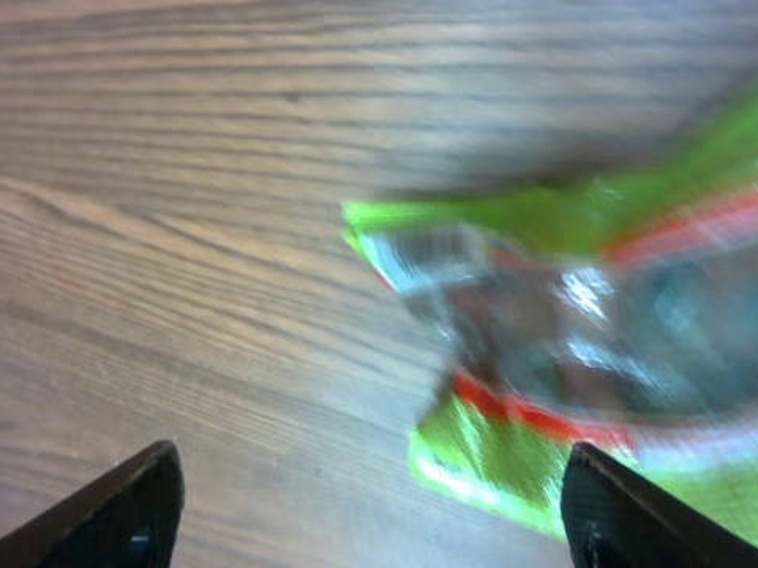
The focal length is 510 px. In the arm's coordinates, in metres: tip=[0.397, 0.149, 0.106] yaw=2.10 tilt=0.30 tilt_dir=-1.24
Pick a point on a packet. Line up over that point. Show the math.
Packet: at (615, 292)
Going straight down, the gripper lands at: (457, 273)
Gap right in the picture ≈ 0.055 m
Gap up in the picture ≈ -0.001 m
Picture right, in the arm's axes = (cos(yaw), sin(yaw)) = (cos(2.10), sin(2.10)) = (-0.505, 0.863)
Picture up, in the arm's axes = (-sin(yaw), cos(yaw)) = (-0.863, -0.505)
Move = gap right × picture right + gap up × picture up = 0.055 × (-0.505, 0.863) + (-0.001) × (-0.863, -0.505) = (-0.027, 0.048) m
Goal = tip + move = (0.397, 0.149) + (-0.027, 0.048) = (0.370, 0.197) m
Length of the move = √((-0.027)² + 0.048²) = 0.055 m
Lined up before the move (within 0.02 m)? 0.055 ≥ 0.02, so no
